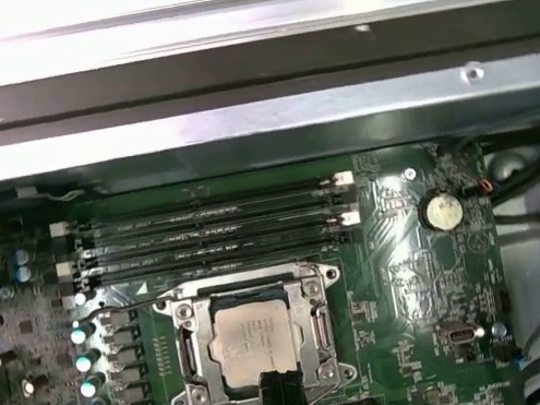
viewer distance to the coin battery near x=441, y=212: 23.9 cm.
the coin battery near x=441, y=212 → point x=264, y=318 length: 11.2 cm.
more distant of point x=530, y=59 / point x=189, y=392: Point x=189, y=392.
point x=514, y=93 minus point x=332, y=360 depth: -13.7 cm.
